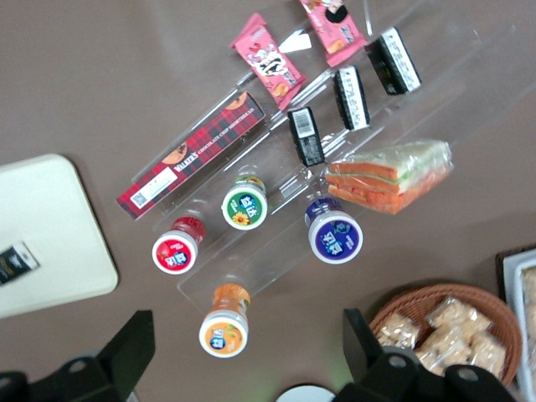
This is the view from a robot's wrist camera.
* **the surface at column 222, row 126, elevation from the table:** 11.2 cm.
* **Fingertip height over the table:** 41.0 cm.
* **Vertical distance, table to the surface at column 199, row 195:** 2.1 cm.
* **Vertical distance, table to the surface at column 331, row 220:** 23.1 cm.
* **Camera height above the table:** 54.6 cm.
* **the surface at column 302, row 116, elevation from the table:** 14.5 cm.
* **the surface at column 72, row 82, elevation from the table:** 0.0 cm.
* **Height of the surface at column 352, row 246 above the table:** 23.2 cm.
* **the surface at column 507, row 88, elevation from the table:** 0.0 cm.
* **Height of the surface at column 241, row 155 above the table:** 1.7 cm.
